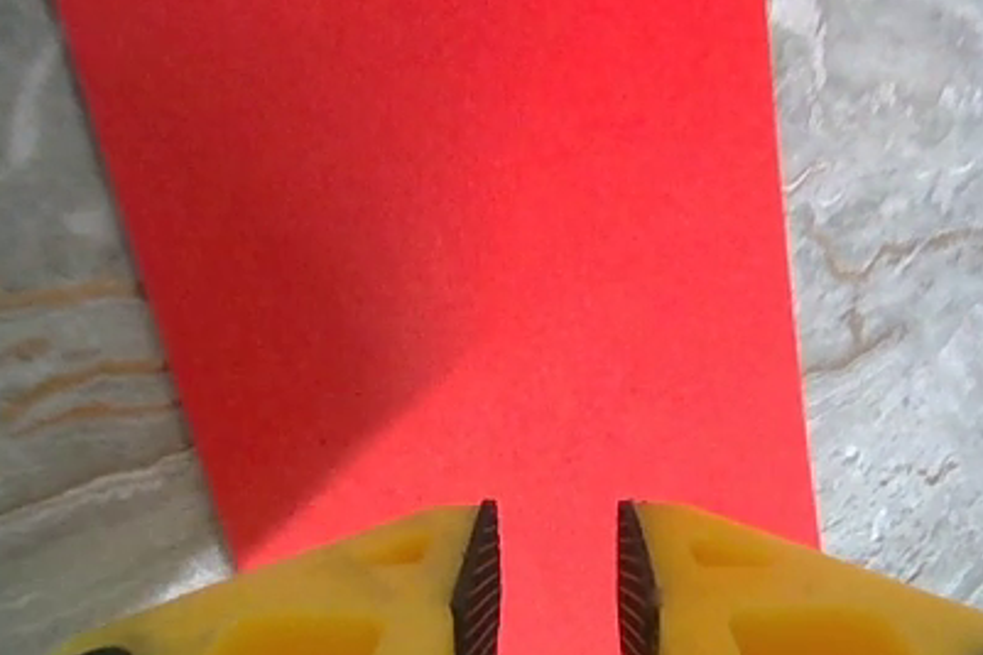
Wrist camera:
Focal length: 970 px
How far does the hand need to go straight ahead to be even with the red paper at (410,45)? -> Around 3.2 centimeters to go.
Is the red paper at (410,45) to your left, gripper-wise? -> yes
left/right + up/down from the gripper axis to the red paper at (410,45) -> Shift 1.6 centimeters left and 4.1 centimeters up.
